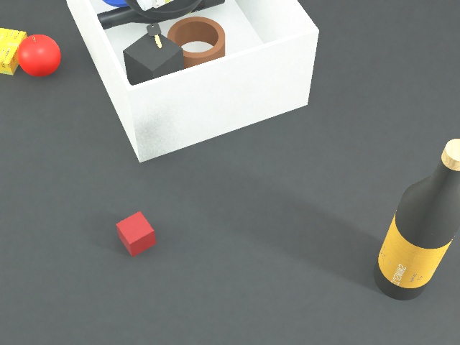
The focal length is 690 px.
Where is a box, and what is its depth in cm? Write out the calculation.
Location: (152, 59)
Opposite edges: (125, 63), (179, 46)
Span in pixels = √((179 - 125)² + (63 - 46)²) = 57 px
Physical span ≈ 9.3 cm
Distance = focal length · physical span / span in pixels = 690 · 9.3 / 57 = 112.6 cm
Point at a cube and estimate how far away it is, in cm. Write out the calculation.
Location: (136, 233)
Opposite edges: (127, 218), (145, 249)
Span in pixels = √((145 - 127)² + (249 - 218)²) = 36 px
Physical span ≈ 5.2 cm
Distance = focal length · physical span / span in pixels = 690 · 5.2 / 36 = 99.7 cm
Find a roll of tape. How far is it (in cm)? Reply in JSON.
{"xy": [198, 34], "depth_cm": 122.8}
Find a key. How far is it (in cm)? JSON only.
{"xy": [154, 32], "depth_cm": 112.8}
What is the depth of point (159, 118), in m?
1.027
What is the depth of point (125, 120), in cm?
108.2
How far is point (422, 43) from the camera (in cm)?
125.0
